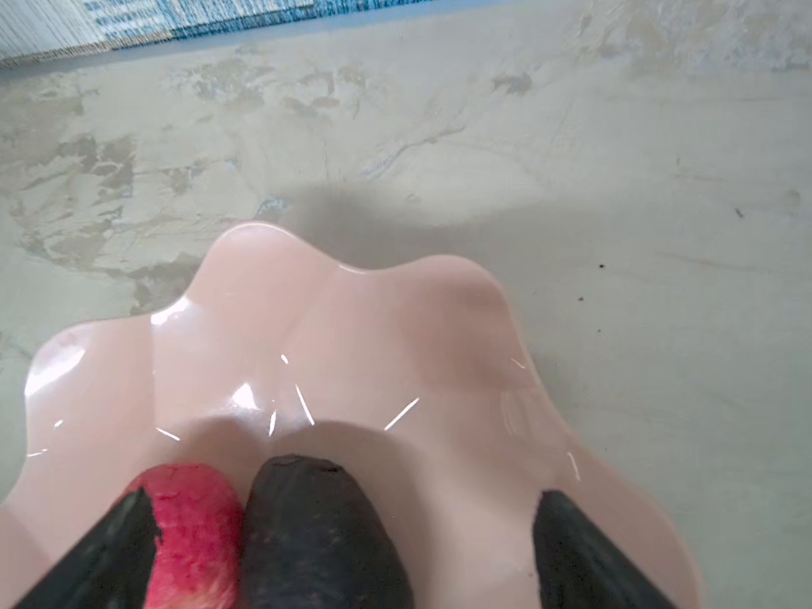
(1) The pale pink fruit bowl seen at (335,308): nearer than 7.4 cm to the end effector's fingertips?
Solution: No
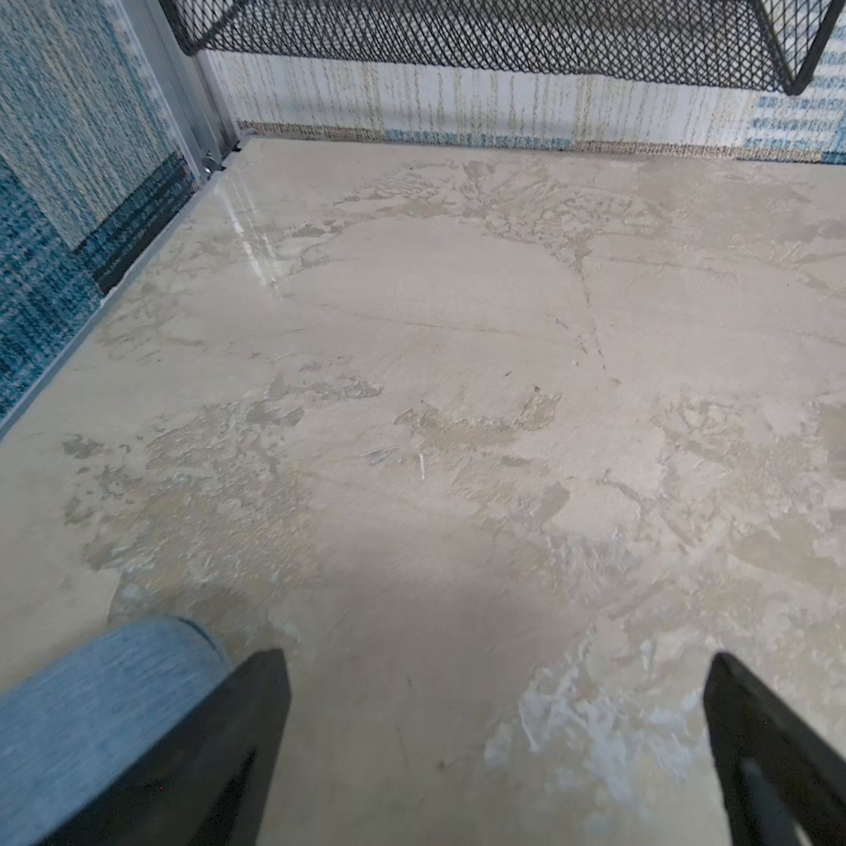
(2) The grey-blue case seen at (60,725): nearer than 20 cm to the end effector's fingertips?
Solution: Yes
